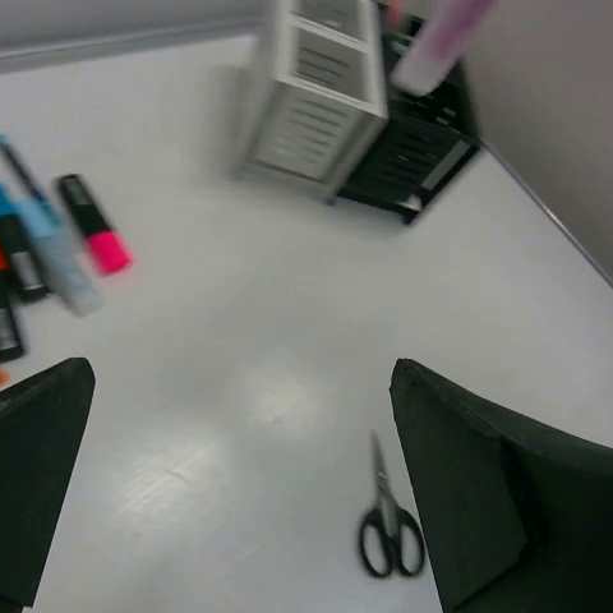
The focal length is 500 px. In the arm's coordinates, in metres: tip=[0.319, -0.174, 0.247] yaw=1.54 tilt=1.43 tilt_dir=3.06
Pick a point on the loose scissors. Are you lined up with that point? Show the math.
Loose scissors: at (390, 530)
Going straight down, the gripper lands at: (142, 506)
Gap right in the image ≈ 0.200 m
Gap up in the image ≈ -0.009 m
Image right, in the arm's axes = (cos(yaw), sin(yaw)) = (cos(1.54), sin(1.54)) = (0.031, 1.000)
Image up, in the arm's axes = (-sin(yaw), cos(yaw)) = (-1.000, 0.031)
Move = gap right · image right + gap up · image up = 0.200 · (0.031, 1.000) + (-0.009) · (-1.000, 0.031) = (0.015, 0.200) m
Target = tip + move = (0.319, -0.174) + (0.015, 0.200) = (0.334, 0.026) m
Length of the move = √(0.015² + 0.200²) = 0.201 m
Lined up (within 0.02 m)? 0.201 ≥ 0.02, so no
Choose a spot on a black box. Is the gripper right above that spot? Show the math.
Black box: at (414, 147)
Going straight down, the gripper lands at: (142, 506)
Gap right in the image ≈ 0.216 m
Gap up in the image ≈ 0.329 m
Image right, in the arm's axes = (cos(yaw), sin(yaw)) = (cos(1.54), sin(1.54)) = (0.031, 1.000)
Image up, in the arm's axes = (-sin(yaw), cos(yaw)) = (-1.000, 0.031)
Move = gap right · image right + gap up · image up = 0.216 · (0.031, 1.000) + 0.329 · (-1.000, 0.031) = (-0.322, 0.226) m
Target = tip + move = (0.319, -0.174) + (-0.322, 0.226) = (-0.003, 0.052) m
Length of the move = √((-0.322)² + 0.226²) = 0.393 m
Lined up (within 0.02 m)? 0.393 ≥ 0.02, so no
